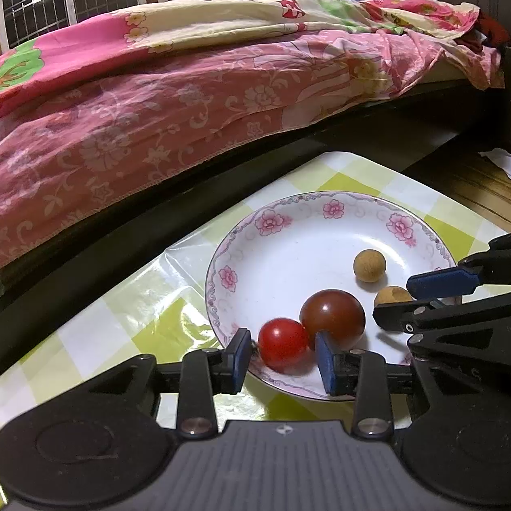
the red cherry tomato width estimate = 2.7 centimetres
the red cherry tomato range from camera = 15.1 centimetres
